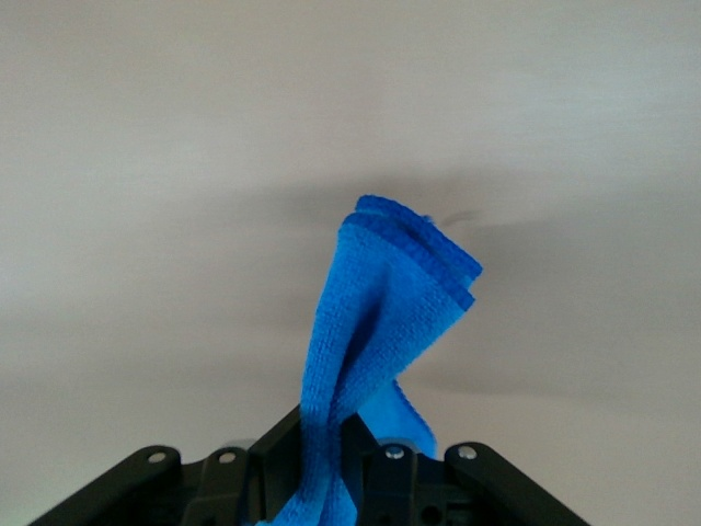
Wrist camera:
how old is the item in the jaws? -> Can't tell from the photo.
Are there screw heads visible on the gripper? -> Yes, several round screw heads show on the black gripper parts.
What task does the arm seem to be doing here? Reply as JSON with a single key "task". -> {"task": "holding a cloth over a plain surface, possibly to wipe or fold it"}
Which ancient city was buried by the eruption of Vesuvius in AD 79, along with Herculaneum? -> Pompeii was buried by that eruption.
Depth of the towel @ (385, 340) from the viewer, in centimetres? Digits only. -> 14.1
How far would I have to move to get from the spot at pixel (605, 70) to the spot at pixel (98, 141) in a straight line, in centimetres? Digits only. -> 40.2
